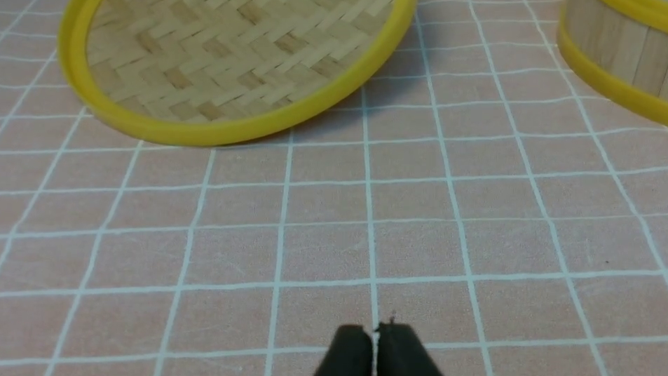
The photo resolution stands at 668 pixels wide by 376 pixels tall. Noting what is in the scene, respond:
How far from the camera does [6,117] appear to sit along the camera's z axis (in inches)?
17.06

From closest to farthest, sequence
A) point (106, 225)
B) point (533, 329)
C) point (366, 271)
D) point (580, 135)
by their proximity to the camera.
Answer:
point (533, 329) → point (366, 271) → point (106, 225) → point (580, 135)

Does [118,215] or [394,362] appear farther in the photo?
[118,215]

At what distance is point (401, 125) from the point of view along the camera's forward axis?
16.14 inches

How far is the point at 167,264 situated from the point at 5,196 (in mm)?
117

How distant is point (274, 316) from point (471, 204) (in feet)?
0.42

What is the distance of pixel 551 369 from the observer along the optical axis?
0.27m

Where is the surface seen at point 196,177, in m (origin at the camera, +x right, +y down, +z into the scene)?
(-0.081, -0.006, 0.377)

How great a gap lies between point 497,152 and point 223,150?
168mm

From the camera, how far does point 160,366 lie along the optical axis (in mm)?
276

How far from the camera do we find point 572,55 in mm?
448

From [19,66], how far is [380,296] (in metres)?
0.34

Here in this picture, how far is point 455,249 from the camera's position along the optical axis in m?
0.32

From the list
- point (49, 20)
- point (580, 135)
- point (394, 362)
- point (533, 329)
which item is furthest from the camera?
point (49, 20)

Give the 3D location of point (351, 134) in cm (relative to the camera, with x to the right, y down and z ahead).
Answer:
(1.1, -3.4, 40.5)

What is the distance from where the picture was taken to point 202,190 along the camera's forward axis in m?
0.37

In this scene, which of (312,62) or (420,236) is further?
(312,62)

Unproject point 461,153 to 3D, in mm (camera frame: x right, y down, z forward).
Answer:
(78, -21, 384)

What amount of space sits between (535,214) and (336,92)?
0.458 feet

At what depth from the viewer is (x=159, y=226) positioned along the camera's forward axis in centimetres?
34.4

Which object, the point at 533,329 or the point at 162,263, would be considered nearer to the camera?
the point at 533,329

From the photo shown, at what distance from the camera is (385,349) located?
0.10 m

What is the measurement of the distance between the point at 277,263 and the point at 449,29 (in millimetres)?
278
